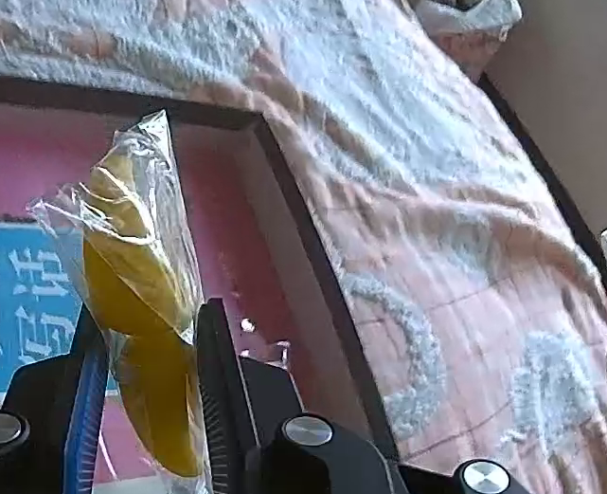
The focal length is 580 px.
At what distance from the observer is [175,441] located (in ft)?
0.396

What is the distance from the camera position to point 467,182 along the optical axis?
1.640ft

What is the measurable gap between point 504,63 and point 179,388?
1930 mm

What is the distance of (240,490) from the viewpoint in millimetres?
74

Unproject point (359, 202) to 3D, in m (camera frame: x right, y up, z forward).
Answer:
(0.038, 0.029, 0.395)

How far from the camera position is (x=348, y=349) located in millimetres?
281

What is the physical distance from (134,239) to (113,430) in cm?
14.7

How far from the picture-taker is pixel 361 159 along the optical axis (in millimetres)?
431

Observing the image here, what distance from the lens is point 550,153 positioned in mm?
1761

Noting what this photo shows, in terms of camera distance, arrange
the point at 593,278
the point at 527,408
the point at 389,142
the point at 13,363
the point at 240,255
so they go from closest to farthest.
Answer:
the point at 13,363 < the point at 240,255 < the point at 527,408 < the point at 389,142 < the point at 593,278

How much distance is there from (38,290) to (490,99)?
1.834 metres

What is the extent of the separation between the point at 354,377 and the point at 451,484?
0.200m

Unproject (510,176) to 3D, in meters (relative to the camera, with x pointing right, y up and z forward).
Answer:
(0.211, 0.063, 0.558)

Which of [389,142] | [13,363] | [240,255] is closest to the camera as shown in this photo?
[13,363]

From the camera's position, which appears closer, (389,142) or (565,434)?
(565,434)

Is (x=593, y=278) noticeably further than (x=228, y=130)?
Yes

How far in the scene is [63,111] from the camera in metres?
0.280

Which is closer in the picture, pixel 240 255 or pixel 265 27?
pixel 240 255

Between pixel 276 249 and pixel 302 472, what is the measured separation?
24.8 centimetres

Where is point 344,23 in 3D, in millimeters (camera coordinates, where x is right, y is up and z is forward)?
(50, 227, 576)

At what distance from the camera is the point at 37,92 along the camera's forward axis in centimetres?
26.7

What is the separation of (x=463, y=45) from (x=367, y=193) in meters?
1.245

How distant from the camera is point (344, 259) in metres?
0.357
